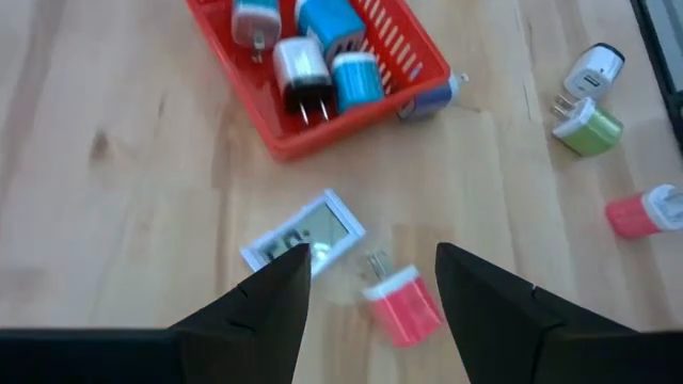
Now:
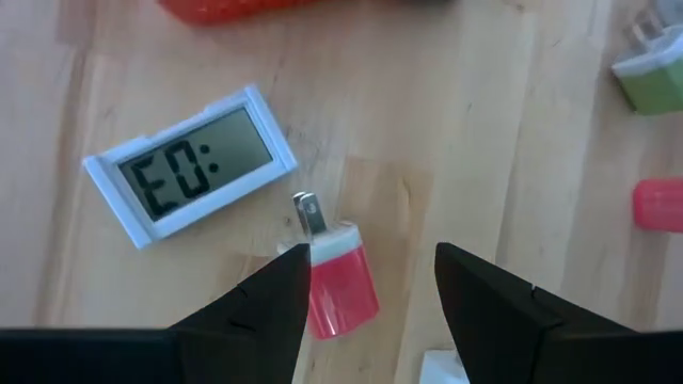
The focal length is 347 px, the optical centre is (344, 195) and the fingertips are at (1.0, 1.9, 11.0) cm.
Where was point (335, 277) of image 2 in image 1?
[402, 301]
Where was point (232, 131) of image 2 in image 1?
[320, 219]
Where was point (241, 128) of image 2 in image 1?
[326, 216]
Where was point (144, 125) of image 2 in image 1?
[267, 225]
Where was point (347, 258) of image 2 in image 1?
[408, 287]
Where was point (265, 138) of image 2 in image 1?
[341, 219]
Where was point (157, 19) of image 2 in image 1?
[263, 164]
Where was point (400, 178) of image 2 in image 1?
[433, 233]
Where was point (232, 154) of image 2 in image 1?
[323, 233]
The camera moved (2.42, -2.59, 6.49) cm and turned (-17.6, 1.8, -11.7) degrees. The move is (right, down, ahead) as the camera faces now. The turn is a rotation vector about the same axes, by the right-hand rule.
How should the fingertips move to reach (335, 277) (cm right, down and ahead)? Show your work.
In image 1: (402, 301)
Lens distortion: small
Corrected for the turn = (402, 301) rotated by (17.6, -1.8, 11.7) degrees = (377, 200)
Disparity in y = 200 - 277 = -77 px
Pixels from centre = 200 - 195 = 5 px
Depth = (focal length * move down - pixels from centre * move ahead) / disparity = (347 * (-2.59) - 5 * 6.49) / (-77) = (-898.73 - 32.45) / (-77) = -931.18 / (-77) = 12.1 cm
Right of the camera = (x - centre x) * depth / focal length = (335 - 344) * 12.1 / 347 = -0.3 cm
Down from the camera = (y - centre y) * depth / focal length = (277 - 195) * 12.1 / 347 = 2.9 cm
Offset = (right, down, depth) - fingertips = (-0.3, 2.9, 12.1) - (1.0, 1.9, 11.0) = (-1.3, 1.0, 1.1) cm
Between the fingers? maybe
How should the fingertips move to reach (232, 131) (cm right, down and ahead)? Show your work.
In image 1: (320, 219)
Lens distortion: small
Corrected for the turn = (320, 219) rotated by (17.6, -1.8, 11.7) degrees = (315, 105)
Disparity in x = 315 - 232 = 83 px
Pixels from centre = 315 - 344 = -29 px
Depth = (focal length * move right - pixels from centre * move ahead) / disparity = (347 * 2.42 - (-29) * 6.49) / 83 = (839.74 - (-188.21)) / 83 = 1027.95 / 83 = 12.4 cm
Right of the camera = (x - centre x) * depth / focal length = (232 - 344) * 12.4 / 347 = -4.0 cm
Down from the camera = (y - centre y) * depth / focal length = (131 - 195) * 12.4 / 347 = -2.3 cm
Offset = (right, down, depth) - fingertips = (-4.0, -2.3, 12.4) - (1.0, 1.9, 11.0) = (-5.0, -4.2, 1.4) cm
Between the fingers? no
